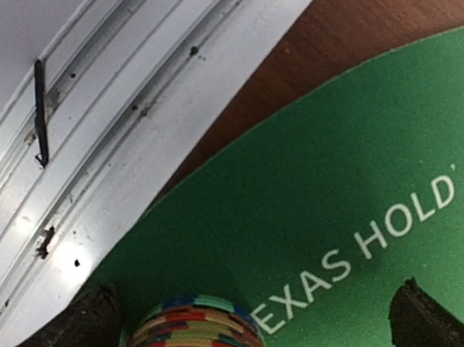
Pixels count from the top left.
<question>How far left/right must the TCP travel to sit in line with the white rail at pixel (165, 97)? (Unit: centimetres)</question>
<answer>My estimate is 2.9 centimetres to the left.</answer>
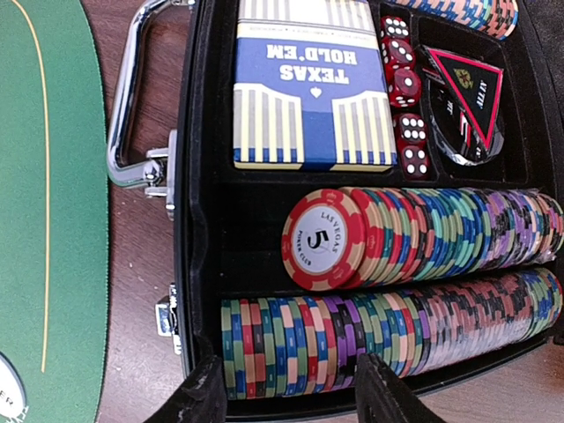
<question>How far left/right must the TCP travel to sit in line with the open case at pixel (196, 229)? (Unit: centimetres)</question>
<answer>My estimate is 3.2 centimetres to the left.</answer>
